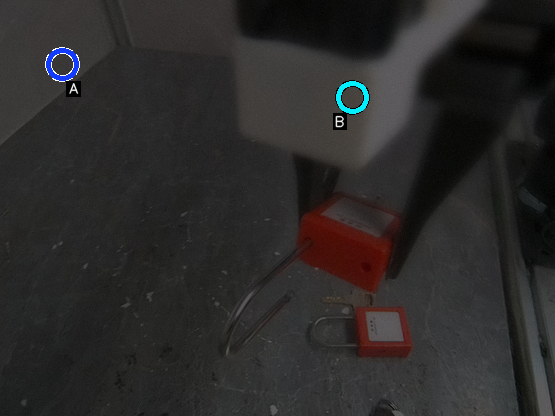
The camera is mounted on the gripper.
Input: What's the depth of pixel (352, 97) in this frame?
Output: 63 mm
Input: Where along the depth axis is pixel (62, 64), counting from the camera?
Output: 695 mm
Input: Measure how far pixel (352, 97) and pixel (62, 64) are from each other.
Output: 787 mm
